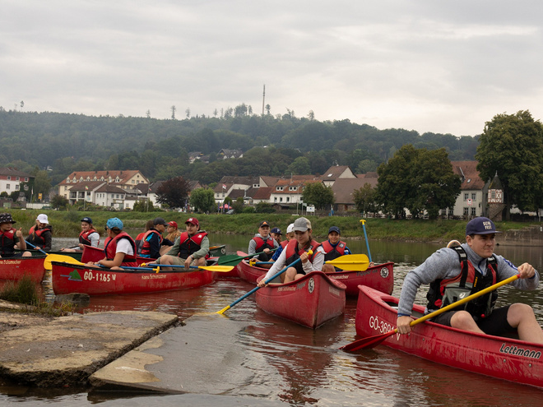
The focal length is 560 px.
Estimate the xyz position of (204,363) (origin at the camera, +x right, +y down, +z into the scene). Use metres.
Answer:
(-0.81, 1.93, 6.71)

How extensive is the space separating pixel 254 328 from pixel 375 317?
2.24 metres

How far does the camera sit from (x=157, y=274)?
13698 millimetres

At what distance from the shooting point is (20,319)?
7.81 meters

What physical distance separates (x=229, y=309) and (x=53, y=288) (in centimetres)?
396

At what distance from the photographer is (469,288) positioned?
6.64m

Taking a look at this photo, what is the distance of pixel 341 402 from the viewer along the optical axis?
5.94 metres

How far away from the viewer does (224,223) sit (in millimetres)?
68554

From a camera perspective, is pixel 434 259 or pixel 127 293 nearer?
pixel 434 259

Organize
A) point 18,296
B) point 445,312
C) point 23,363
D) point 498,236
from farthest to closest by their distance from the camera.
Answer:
point 498,236
point 18,296
point 445,312
point 23,363

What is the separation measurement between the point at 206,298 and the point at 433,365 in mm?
7487

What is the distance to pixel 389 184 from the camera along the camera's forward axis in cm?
6096

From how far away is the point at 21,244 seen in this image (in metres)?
15.0

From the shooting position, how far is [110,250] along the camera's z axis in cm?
1324

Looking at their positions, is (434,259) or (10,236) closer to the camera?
(434,259)

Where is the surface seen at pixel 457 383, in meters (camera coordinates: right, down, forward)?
(2.24, 2.18, 6.79)

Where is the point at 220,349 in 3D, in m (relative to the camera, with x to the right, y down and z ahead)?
(-0.70, 2.03, 7.74)

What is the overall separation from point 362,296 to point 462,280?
296 cm

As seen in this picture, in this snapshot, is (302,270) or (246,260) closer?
(302,270)

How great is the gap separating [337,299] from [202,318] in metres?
2.57

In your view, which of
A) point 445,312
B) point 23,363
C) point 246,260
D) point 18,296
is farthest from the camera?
point 246,260

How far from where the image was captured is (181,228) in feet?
222

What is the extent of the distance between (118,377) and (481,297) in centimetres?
433
